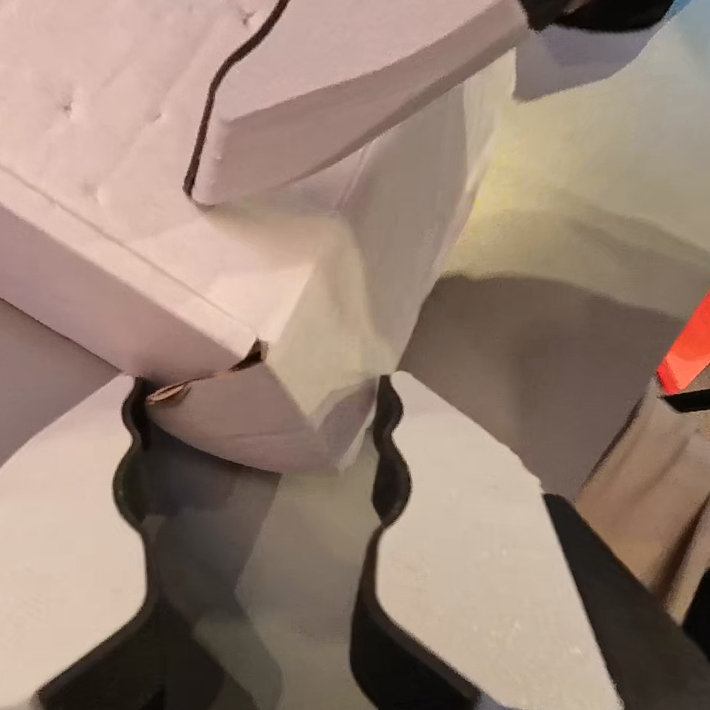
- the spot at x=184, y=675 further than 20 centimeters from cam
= Nope
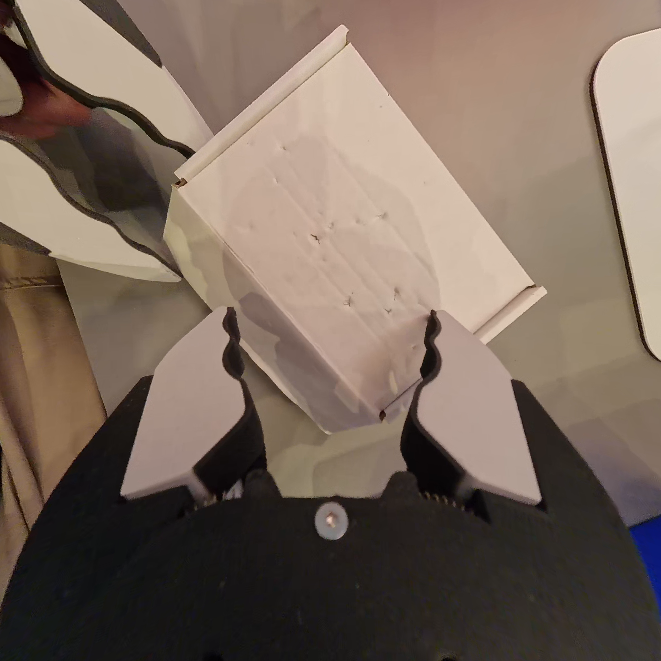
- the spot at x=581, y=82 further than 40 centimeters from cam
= Nope
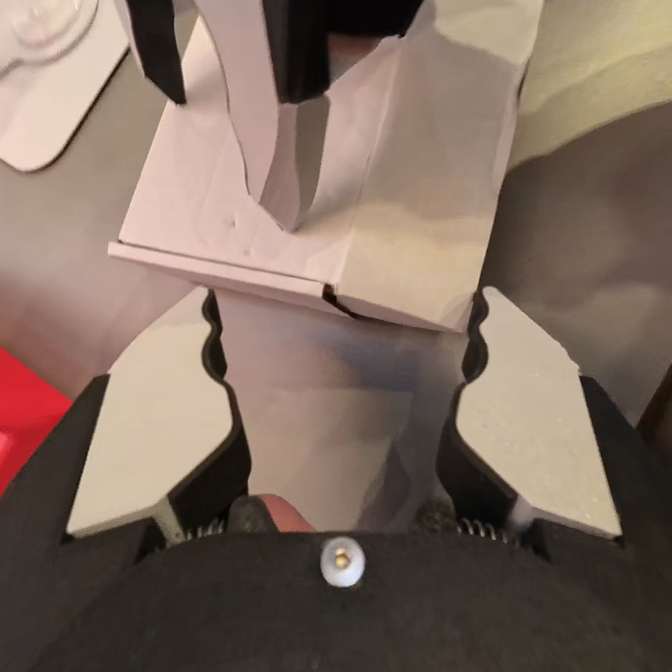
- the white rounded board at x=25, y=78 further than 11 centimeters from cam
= Yep
